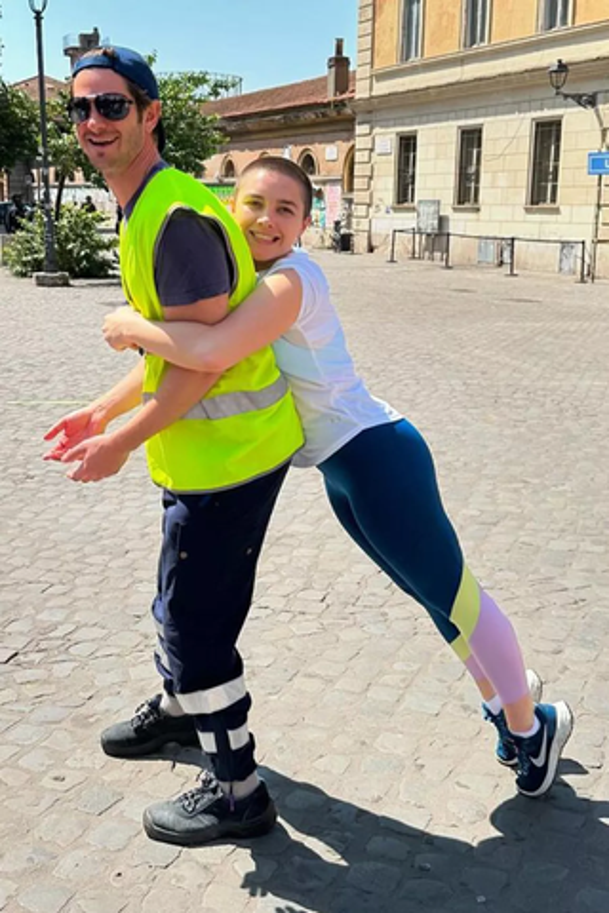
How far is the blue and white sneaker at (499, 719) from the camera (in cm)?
276.2
